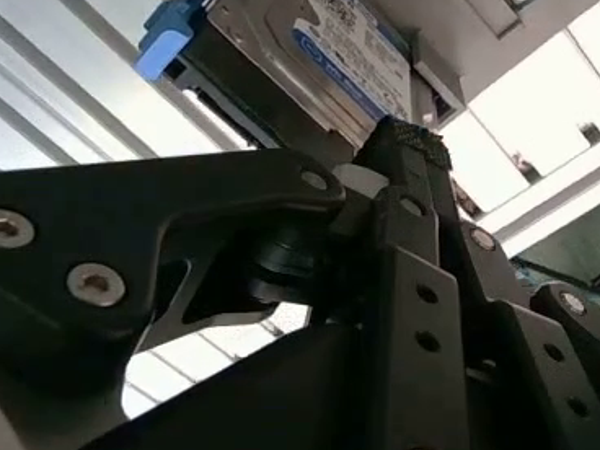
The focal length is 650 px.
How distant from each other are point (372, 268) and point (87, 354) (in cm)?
4.4

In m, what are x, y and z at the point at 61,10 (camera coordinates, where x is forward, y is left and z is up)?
(0.334, 0.120, 0.109)

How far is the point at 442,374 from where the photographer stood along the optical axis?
7.9 cm

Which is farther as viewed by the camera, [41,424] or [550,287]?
[550,287]

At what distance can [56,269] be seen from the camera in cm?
7.5

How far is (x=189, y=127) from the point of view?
0.366 m

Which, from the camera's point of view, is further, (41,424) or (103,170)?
(103,170)

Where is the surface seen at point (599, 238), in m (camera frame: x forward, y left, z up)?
(1.345, -0.647, -0.031)

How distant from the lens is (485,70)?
317 mm

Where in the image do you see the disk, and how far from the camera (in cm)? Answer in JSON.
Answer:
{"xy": [318, 38], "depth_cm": 21.8}

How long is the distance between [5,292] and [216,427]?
2.6cm

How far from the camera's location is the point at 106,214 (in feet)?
0.279

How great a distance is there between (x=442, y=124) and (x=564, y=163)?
9.5 cm

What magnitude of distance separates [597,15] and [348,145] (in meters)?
0.195

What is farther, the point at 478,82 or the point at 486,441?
the point at 478,82

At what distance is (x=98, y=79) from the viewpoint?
1.162ft

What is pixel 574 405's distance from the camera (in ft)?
0.274

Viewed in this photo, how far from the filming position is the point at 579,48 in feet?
1.030
